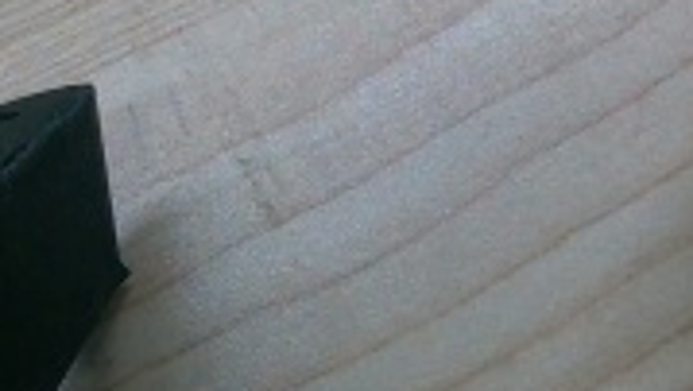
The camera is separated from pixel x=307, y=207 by 10.8 cm.
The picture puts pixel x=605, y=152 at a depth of 10.9 cm.
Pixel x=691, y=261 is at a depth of 10.3 cm.
